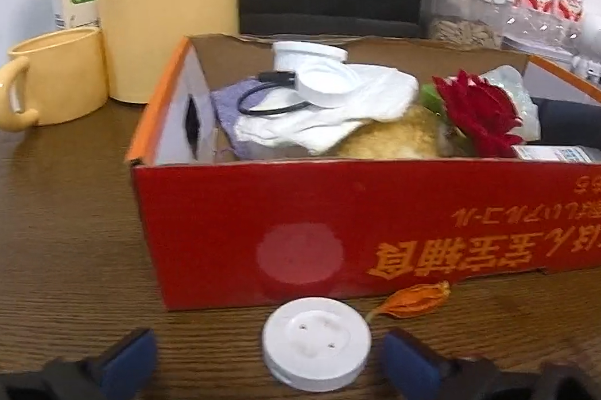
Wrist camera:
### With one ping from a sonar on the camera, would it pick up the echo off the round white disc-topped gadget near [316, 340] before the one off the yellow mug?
yes

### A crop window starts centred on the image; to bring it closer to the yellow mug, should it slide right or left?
left

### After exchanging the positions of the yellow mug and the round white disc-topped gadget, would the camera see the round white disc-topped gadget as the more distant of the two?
yes

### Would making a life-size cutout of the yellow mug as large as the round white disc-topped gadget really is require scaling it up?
no

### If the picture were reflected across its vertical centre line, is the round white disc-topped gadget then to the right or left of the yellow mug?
left

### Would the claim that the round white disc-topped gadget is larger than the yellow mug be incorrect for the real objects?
yes

